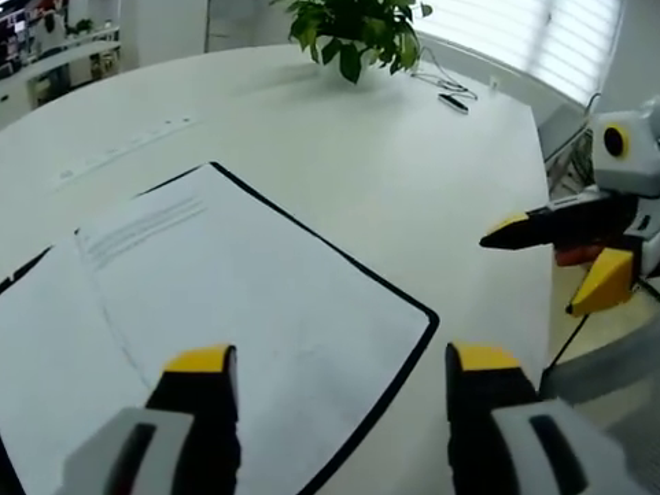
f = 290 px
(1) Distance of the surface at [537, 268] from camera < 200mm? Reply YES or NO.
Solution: NO
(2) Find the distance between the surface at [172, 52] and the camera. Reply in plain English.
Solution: Looks like 1960mm.
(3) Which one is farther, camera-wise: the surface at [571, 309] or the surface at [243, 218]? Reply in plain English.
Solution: I think the surface at [243, 218].
